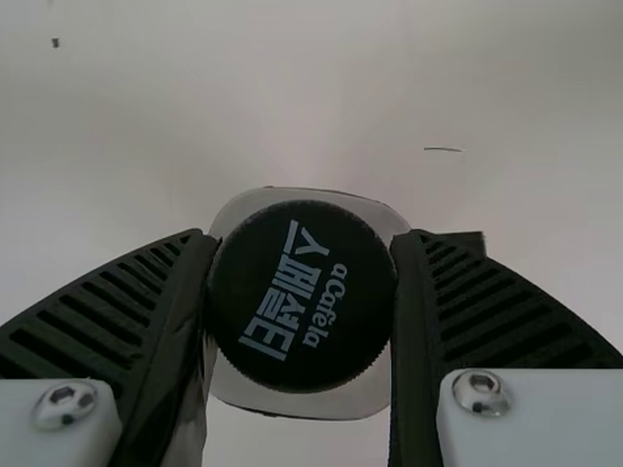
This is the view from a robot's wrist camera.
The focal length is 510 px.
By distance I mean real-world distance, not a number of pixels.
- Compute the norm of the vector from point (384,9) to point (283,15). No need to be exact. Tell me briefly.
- Somewhere around 3 inches.
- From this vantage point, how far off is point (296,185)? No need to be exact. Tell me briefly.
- Roughly 13 inches.
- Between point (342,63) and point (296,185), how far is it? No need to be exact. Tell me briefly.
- Somewhere around 4 inches.
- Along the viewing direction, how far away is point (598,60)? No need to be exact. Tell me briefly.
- Roughly 14 inches from the viewpoint.
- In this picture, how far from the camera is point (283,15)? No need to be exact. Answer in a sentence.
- The camera is 13 inches from point (283,15).
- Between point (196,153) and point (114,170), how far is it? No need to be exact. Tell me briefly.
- roughly 2 inches
